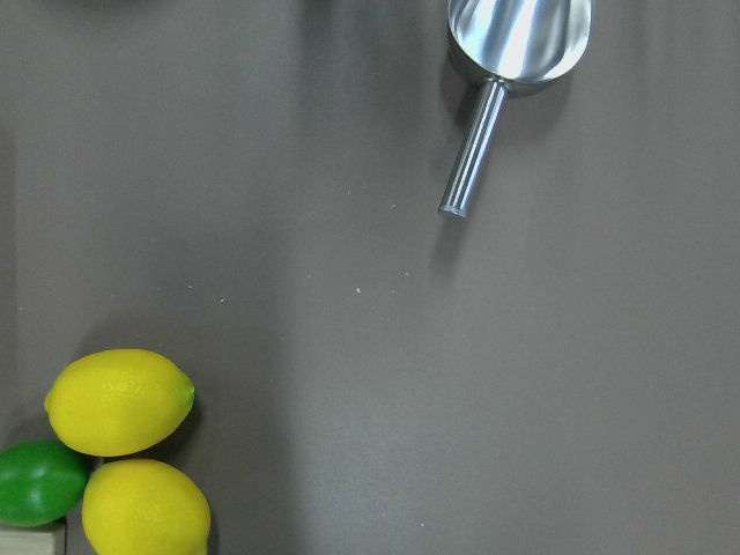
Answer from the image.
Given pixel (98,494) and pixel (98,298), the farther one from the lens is pixel (98,298).
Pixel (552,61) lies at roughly 359 millimeters from the camera.
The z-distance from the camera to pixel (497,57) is 363 millimeters.
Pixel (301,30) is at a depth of 386 millimeters.
